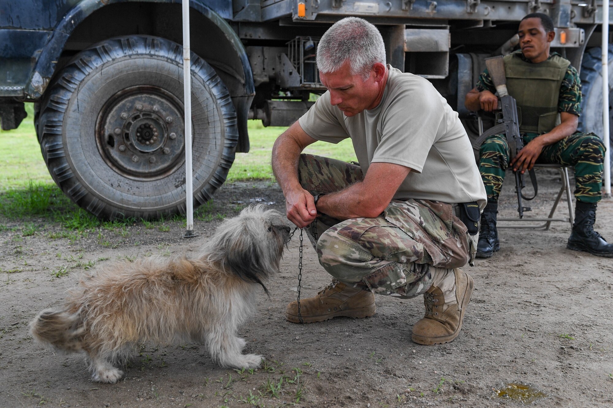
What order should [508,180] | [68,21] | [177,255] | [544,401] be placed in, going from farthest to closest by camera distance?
[508,180], [68,21], [177,255], [544,401]

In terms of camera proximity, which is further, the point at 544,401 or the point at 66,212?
the point at 66,212

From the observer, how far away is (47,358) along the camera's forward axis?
2832 millimetres

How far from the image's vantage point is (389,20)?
6062 millimetres

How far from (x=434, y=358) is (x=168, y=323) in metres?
1.35

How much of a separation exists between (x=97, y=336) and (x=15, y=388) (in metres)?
0.48

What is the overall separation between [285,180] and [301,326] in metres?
0.87

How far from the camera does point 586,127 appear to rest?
703 centimetres

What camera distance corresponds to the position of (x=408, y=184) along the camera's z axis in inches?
120

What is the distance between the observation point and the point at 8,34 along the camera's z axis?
485 cm

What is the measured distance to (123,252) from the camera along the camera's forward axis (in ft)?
15.1

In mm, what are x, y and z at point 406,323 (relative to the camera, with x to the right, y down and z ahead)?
(601, 719, 3297)

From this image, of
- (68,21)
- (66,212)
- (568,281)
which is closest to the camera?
(568,281)

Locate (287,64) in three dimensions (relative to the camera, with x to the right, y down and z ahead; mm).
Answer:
(-208, -1540, 6082)

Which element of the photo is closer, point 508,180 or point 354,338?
point 354,338

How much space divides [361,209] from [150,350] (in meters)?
1.36

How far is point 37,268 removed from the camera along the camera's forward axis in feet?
13.8

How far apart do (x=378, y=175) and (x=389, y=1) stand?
379 centimetres

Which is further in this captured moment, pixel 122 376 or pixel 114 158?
pixel 114 158

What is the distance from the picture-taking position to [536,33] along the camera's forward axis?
5.24 meters

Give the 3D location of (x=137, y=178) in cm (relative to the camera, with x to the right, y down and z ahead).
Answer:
(-168, -25, 546)

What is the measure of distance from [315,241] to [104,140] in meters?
2.99

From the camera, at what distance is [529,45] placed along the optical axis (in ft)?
17.3
